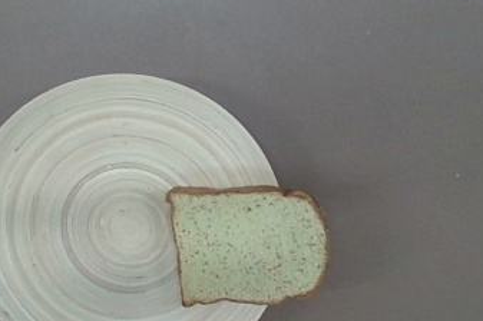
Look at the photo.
In terms of width, is the bread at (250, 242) larger than 7.5 cm? True or false?
true
In this photo, with respect to the bread, does the plate at (69, 234) appear left or right?
left
